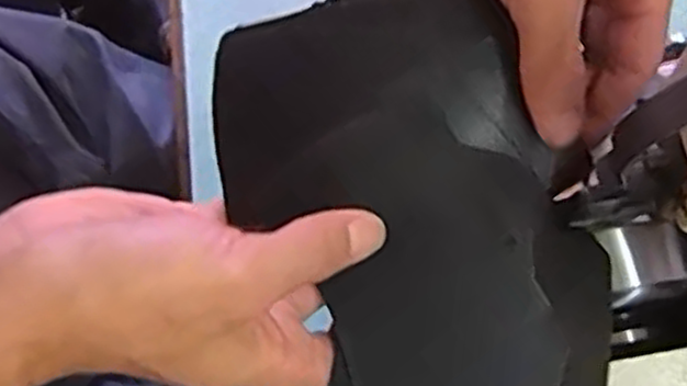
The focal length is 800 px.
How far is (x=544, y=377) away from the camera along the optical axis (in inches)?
11.01

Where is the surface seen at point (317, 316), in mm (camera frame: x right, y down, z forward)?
(-9, 47, 301)

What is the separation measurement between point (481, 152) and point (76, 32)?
0.312 m

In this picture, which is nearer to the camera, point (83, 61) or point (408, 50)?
point (408, 50)

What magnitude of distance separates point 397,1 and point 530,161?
0.079m

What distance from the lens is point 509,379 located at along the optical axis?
0.921 ft

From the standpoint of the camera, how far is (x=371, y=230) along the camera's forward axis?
0.287m

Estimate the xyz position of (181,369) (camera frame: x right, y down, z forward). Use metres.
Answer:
(-0.049, 0.055, 0.251)

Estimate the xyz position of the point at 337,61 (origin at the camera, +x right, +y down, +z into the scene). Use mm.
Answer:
(-1, -48, 304)

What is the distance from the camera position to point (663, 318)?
30.6cm

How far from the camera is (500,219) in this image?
0.292 m

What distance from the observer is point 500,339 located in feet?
0.930

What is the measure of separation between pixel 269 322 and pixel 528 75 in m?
0.127

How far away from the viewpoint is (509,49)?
0.303 metres

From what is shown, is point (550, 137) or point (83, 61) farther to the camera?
point (83, 61)

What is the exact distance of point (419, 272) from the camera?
0.290 m

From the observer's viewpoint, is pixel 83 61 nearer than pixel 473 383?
No

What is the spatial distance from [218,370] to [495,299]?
10.1cm

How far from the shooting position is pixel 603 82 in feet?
1.003

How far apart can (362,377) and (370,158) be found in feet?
0.263

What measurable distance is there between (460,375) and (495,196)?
2.64 inches
